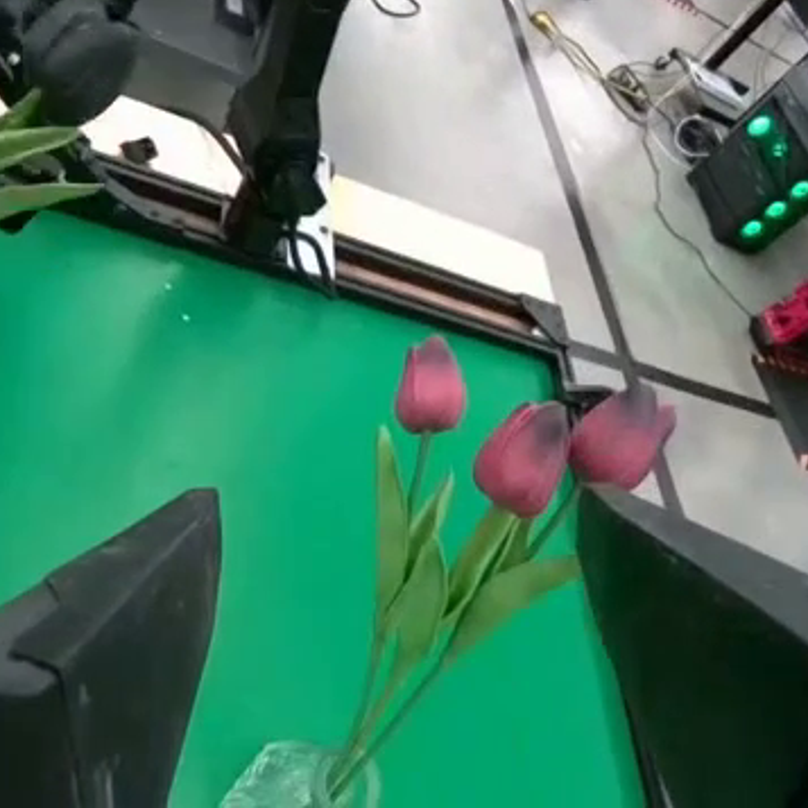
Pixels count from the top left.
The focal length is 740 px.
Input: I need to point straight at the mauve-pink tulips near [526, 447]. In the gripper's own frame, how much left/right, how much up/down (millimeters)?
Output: right: 70; down: 69
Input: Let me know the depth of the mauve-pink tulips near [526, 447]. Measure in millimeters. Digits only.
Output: 298
